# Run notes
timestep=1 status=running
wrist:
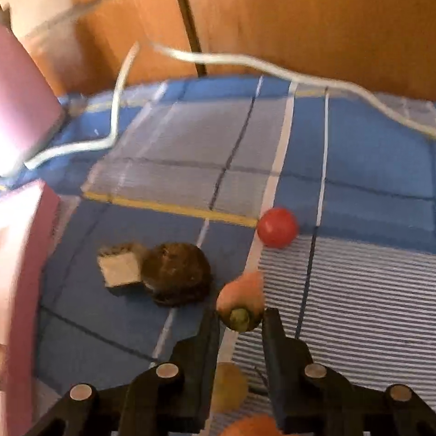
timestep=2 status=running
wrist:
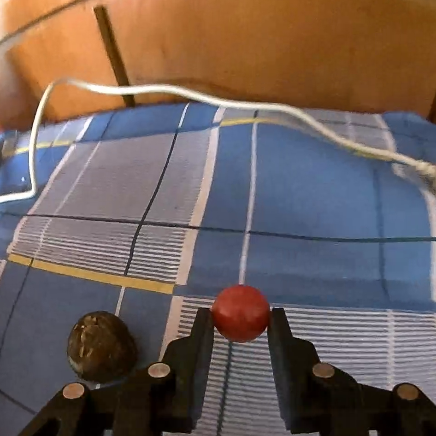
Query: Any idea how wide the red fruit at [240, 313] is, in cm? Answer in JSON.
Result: {"value_cm": 2.3}
